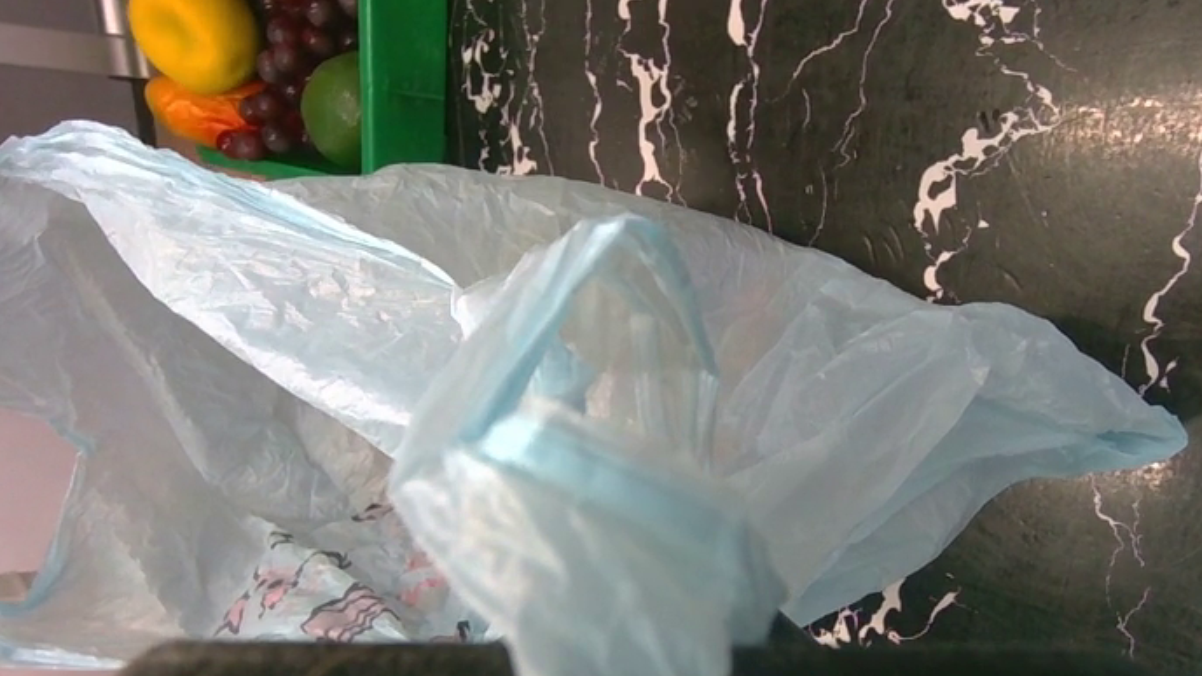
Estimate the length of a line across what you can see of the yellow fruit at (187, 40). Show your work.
Actual span ~ 7.4 cm
Endpoints: (135, 40), (259, 40)
Span in the image = 259 - 135 = 124 px
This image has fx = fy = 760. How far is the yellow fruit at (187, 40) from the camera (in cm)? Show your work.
Depth = focal length * actual span / span in the image = 760 * 7.4 / 124 = 45.4 cm
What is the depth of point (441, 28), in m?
0.455
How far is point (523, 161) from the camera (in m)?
0.444
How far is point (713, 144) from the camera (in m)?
0.363
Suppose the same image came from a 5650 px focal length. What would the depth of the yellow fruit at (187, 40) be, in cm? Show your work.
Depth = focal length * actual span / span in the image = 5650 * 7.4 / 124 = 337.2 cm
